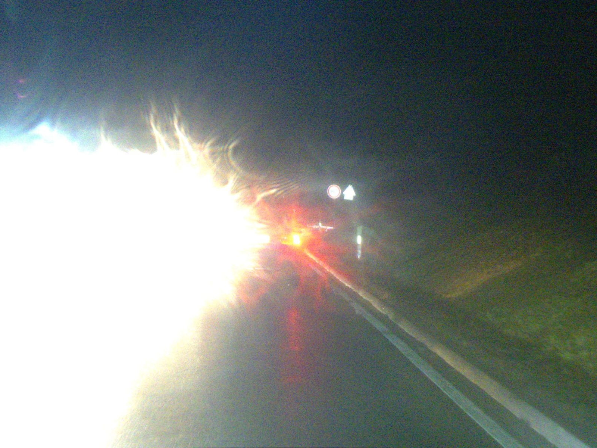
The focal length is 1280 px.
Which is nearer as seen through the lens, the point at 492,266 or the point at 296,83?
the point at 492,266

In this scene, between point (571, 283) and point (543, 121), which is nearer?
point (571, 283)

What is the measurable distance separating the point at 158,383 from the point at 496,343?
4.28 m

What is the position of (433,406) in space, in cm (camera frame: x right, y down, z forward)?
(105, 141, 1000)

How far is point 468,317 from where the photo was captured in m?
17.5

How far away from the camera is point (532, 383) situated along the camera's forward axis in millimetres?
10244

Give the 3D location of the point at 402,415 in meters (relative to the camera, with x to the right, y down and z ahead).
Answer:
(0.78, 1.43, 9.65)

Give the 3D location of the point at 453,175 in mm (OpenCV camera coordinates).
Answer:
(5492, -1718, 45301)

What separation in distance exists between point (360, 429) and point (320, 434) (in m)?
0.41

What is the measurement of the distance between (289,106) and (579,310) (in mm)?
42531

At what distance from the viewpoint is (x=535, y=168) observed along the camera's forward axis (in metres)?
30.2

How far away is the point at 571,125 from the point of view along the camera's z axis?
2958cm

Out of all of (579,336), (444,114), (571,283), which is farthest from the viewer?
(444,114)

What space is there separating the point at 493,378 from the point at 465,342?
2.66m

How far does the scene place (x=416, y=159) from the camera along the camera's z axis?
5647 cm

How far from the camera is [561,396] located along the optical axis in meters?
9.59

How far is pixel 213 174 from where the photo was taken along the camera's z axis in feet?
73.8

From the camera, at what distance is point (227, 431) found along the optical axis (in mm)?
8723

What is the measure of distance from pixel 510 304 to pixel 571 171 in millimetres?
10639

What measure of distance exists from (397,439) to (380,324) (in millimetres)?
8718

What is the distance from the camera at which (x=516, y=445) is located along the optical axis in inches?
334

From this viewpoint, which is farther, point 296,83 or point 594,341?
point 296,83

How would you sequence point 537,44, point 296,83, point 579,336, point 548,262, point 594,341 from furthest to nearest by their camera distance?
point 296,83, point 537,44, point 548,262, point 579,336, point 594,341
